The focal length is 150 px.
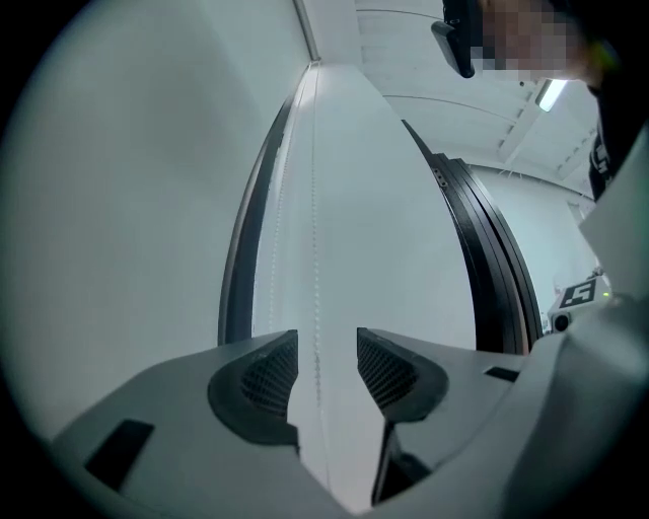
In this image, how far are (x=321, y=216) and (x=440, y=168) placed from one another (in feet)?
0.93

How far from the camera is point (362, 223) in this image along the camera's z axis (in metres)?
0.17

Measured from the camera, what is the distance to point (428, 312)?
132 millimetres

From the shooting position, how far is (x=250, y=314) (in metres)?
0.17

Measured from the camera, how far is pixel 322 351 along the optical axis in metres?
0.13

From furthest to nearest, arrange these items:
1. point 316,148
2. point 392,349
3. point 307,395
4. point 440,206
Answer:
point 316,148 → point 440,206 → point 307,395 → point 392,349

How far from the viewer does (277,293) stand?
167 millimetres

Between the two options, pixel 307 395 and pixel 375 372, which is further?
pixel 307 395

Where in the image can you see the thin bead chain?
(314, 204)

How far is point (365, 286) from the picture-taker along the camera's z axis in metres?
0.15

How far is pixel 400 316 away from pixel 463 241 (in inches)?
7.29

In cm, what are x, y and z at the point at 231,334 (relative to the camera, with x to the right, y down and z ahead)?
(-10.4, 8.3, 14.2)

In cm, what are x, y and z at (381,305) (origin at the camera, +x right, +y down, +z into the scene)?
(5.2, 4.5, 13.6)

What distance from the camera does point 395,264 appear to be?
0.15 m

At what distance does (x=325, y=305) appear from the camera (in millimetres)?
149

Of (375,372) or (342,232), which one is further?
(342,232)

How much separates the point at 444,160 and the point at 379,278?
1.718 feet

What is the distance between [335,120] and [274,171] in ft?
0.61
